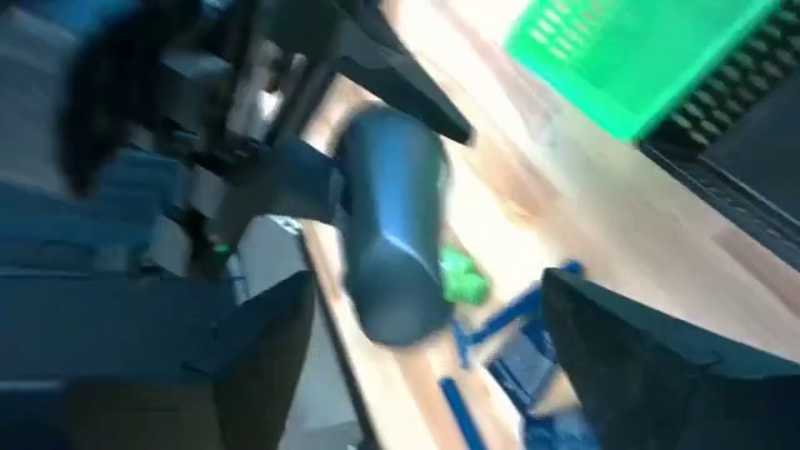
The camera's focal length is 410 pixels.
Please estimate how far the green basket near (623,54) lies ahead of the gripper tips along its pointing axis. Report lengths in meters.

Approximately 0.191 m

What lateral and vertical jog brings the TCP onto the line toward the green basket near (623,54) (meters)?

Right by 0.137 m, then up by 0.067 m

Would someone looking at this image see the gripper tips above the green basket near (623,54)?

No

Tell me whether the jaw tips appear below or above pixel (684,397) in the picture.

Above

